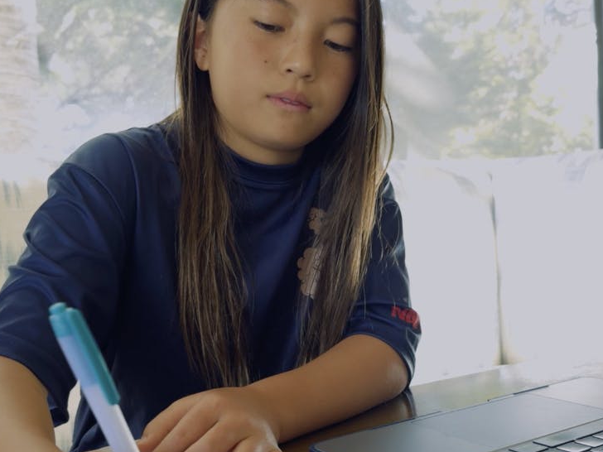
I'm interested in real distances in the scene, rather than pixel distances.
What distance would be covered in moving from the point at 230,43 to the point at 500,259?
112 centimetres

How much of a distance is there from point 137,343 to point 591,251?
43.5 inches

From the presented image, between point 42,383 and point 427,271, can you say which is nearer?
point 42,383

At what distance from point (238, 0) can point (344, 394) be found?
0.44 metres

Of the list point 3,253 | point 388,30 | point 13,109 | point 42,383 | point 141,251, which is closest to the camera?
point 42,383

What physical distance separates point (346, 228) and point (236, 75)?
204mm

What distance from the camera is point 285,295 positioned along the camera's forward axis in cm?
91

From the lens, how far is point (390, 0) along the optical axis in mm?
2192

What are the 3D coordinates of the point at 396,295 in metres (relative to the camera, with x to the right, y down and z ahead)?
(0.10, 0.08, 0.87)

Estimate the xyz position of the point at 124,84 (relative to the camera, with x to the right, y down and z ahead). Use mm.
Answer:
(-389, -313, 1788)

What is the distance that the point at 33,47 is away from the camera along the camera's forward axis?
1659 mm

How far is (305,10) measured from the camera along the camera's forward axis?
0.83 metres

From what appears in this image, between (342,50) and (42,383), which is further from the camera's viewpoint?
(342,50)

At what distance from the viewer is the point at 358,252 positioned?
867 millimetres

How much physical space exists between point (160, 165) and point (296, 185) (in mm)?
165

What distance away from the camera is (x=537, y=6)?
2.49 meters

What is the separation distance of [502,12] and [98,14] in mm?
1264

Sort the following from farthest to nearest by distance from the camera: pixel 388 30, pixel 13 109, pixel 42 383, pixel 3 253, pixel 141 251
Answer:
1. pixel 388 30
2. pixel 13 109
3. pixel 3 253
4. pixel 141 251
5. pixel 42 383

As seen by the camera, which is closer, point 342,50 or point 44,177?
point 342,50

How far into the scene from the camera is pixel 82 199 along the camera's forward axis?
76cm

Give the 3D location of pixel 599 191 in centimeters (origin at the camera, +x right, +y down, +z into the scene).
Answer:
(62, -7, 165)

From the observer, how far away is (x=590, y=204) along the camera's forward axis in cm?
166

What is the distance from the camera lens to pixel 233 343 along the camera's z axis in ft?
2.78
